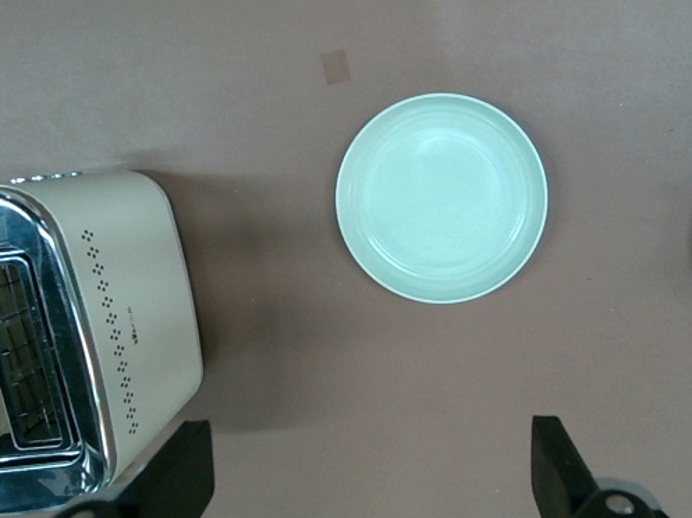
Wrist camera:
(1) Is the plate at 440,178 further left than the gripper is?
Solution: nope
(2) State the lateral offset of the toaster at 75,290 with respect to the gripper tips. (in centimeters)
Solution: left 22.7 cm
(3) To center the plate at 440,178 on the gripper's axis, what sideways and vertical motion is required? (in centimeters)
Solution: right 3.9 cm, up 7.6 cm
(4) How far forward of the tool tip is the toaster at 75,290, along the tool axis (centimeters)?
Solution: approximately 21.6 cm
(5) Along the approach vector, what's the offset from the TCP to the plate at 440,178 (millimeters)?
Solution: approximately 365 mm
